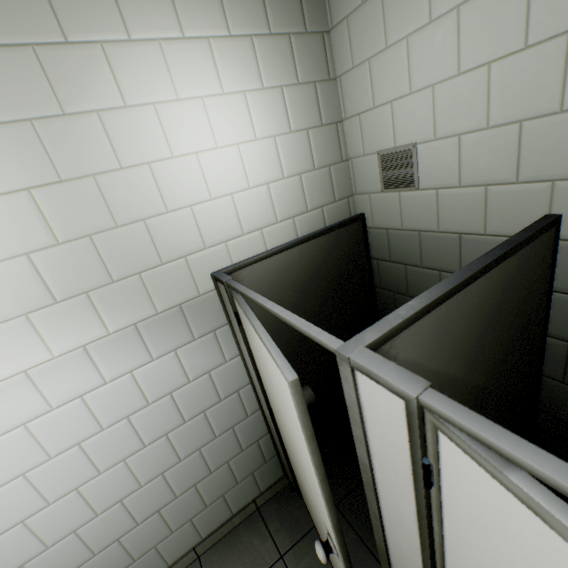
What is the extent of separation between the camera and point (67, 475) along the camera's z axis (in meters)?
1.53

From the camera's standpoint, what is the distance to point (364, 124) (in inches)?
71.2

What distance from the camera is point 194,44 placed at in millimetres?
1410

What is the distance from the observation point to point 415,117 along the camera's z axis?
153 cm

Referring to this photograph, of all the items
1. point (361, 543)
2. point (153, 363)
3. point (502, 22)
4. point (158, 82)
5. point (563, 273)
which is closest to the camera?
point (502, 22)

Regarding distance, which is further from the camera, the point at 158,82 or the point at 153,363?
the point at 153,363

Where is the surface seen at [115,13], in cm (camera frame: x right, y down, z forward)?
(-73, -118, 124)

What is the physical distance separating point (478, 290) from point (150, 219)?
1.49 metres

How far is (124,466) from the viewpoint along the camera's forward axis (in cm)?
168

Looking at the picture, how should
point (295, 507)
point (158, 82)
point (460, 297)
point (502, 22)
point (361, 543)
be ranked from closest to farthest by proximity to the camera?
point (460, 297) < point (502, 22) < point (158, 82) < point (361, 543) < point (295, 507)

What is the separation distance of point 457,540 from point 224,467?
1.81 metres

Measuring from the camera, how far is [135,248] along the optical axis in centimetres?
147

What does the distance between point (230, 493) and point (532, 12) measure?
10.1ft

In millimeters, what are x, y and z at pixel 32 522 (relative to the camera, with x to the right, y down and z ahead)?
(-1325, 1254, 1495)

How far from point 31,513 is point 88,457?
0.35 meters

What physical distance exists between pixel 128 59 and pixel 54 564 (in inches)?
106

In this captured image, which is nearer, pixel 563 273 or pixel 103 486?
pixel 563 273

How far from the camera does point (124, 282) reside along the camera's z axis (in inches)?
58.1

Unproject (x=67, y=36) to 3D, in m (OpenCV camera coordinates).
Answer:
(-0.90, -1.02, 1.18)

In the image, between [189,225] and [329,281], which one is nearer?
[189,225]

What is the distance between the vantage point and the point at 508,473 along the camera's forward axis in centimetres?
42

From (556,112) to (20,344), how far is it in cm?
245

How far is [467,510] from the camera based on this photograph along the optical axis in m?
0.55
